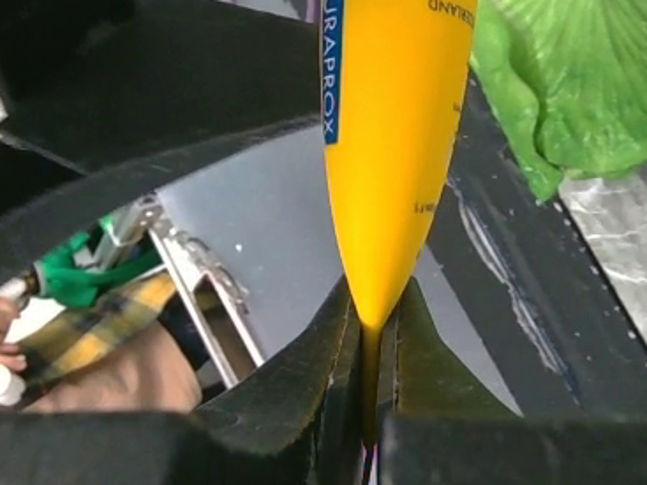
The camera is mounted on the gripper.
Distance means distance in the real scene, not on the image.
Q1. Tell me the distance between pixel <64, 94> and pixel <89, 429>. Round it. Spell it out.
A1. Five inches

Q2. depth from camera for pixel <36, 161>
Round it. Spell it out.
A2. Six inches

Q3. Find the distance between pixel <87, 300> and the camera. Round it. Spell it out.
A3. Forty-three inches

